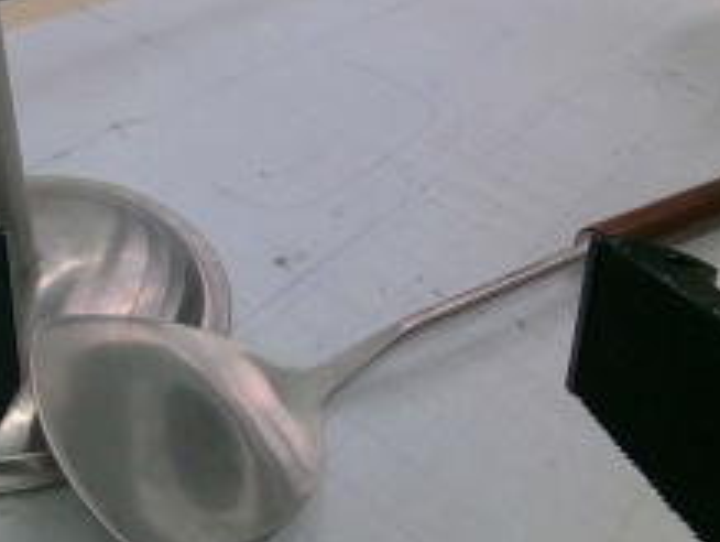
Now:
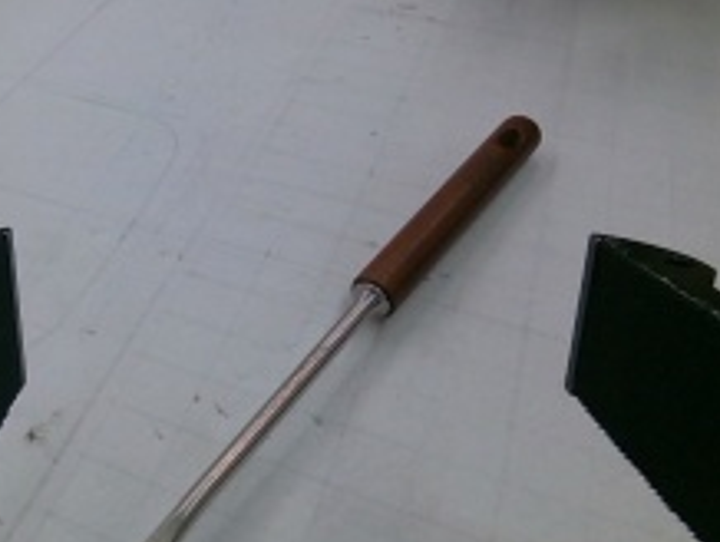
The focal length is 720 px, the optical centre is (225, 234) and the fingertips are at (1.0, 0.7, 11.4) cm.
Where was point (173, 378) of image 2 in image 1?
[401, 260]
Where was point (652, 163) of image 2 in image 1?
out of view
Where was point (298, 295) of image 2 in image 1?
[521, 240]
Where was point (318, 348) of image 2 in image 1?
[526, 270]
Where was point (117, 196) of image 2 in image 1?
[377, 136]
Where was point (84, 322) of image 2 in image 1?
[335, 205]
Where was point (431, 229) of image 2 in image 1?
[655, 218]
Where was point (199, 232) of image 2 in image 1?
[443, 176]
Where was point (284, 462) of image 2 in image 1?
[486, 341]
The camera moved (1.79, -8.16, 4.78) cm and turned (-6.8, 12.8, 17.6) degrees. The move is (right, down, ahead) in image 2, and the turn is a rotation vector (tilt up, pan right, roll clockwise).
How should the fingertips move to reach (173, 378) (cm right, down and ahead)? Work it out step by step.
Same point in image 1: (401, 260)
Lens distortion: small
Corrected for the turn = (401, 260) rotated by (6.8, -12.8, -17.6) degrees = (226, 147)
Shift in y = 147 - 378 = -231 px
Pixels from centre = 147 - 234 = -87 px
Depth = (focal length * move down - pixels from centre * move ahead) / shift = (720 * (-8.16) - (-87) * 4.78) / (-231) = (-5875.2 - (-415.86)) / (-231) = -5459.34 / (-231) = 23.6 cm
Right of the camera = (x - centre x) * depth / focal length = (173 - 225) * 23.6 / 720 = -1.7 cm
Down from the camera = (y - centre y) * depth / focal length = (378 - 234) * 23.6 / 720 = 4.7 cm
Offset = (right, down, depth) - fingertips = (-1.7, 4.7, 23.6) - (1.0, 0.7, 11.4) = (-2.7, 4.0, 12.2) cm
Between the fingers? no
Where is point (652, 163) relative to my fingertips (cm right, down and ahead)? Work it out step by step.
Same point in image 1: out of view, so can't triangulate
Depth ≈ 30.9 cm
Right of the camera ≈ 18.5 cm
Down from the camera ≈ -3.1 cm
Offset = (right, down, depth) - fingertips = (18.5, -3.1, 30.9) - (1.0, 0.7, 11.4) = (17.5, -3.8, 19.5) cm
Between the fingers? no
